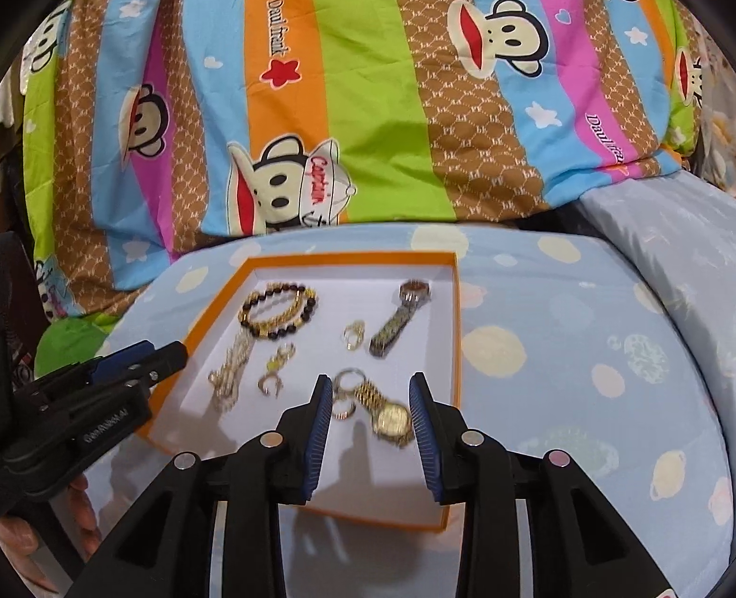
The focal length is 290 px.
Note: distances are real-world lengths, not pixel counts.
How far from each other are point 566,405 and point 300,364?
0.620 ft

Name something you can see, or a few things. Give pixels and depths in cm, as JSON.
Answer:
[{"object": "orange tray", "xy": [456, 325], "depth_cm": 19.2}, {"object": "gold watch", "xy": [392, 417], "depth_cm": 15.4}]

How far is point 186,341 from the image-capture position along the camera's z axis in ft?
0.677

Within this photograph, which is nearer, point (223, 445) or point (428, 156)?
point (223, 445)

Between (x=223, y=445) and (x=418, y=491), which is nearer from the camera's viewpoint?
(x=418, y=491)

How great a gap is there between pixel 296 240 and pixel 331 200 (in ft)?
0.347

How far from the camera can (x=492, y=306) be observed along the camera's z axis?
0.736ft

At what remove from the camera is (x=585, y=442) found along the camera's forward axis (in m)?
0.124

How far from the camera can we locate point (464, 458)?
68mm

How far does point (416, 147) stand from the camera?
1.292ft

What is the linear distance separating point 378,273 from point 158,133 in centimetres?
61.2

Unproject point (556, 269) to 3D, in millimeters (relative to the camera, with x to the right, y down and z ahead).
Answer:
(185, -31, 246)

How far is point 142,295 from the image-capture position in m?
0.350

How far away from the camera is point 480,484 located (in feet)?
0.182

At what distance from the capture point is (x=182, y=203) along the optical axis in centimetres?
47.1

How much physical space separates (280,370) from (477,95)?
0.468 m

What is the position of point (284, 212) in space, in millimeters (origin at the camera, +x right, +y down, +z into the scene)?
(-124, -129, 413)

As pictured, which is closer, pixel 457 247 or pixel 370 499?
pixel 370 499
